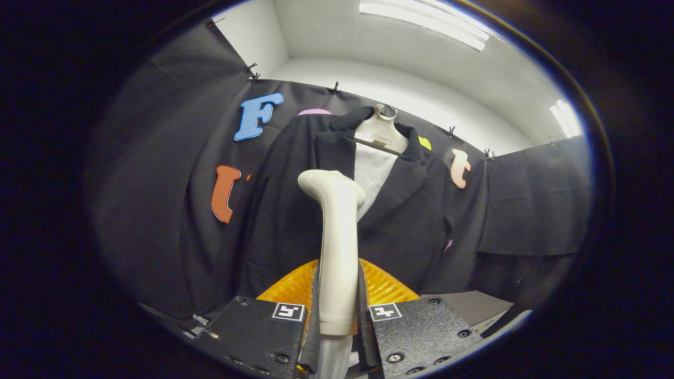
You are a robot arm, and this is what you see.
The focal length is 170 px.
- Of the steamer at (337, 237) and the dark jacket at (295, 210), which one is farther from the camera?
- Of the pair the dark jacket at (295, 210) and the steamer at (337, 237), the one farther out is the dark jacket.
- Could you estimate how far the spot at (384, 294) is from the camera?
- In this image, the depth of the spot at (384, 294) is roughly 8.2 cm.
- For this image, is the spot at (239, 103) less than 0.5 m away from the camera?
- No.
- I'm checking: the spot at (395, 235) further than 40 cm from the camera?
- No.
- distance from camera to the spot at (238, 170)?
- The camera sees the spot at (238, 170) at a depth of 71.4 cm.
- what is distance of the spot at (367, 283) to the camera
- Along the camera's viewing axis, the spot at (367, 283) is 9.7 cm out.
